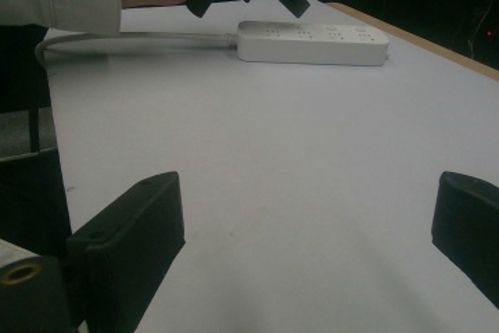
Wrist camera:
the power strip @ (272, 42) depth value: 0.377 m
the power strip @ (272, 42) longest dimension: 0.193 m
